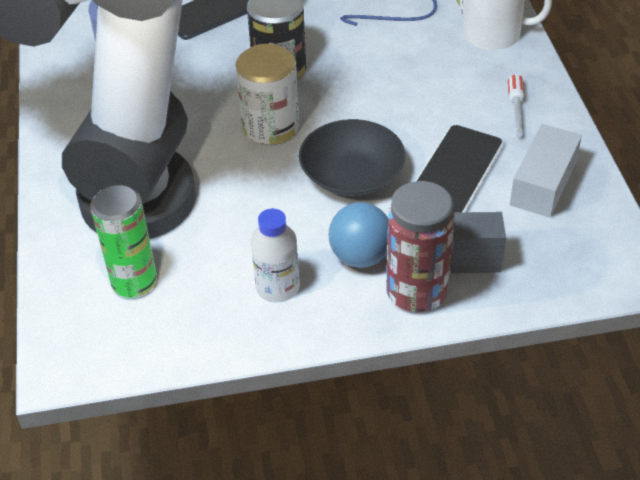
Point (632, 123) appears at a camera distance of 2.76 m.
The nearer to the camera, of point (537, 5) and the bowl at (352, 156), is the bowl at (352, 156).
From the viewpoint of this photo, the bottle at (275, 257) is 1.16 m away.
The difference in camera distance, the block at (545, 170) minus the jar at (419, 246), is 0.17 m.
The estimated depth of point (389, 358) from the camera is 1.17 m.
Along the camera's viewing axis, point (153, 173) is 1.22 m out.
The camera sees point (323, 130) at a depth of 1.36 m.
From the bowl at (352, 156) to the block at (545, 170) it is 0.24 m.
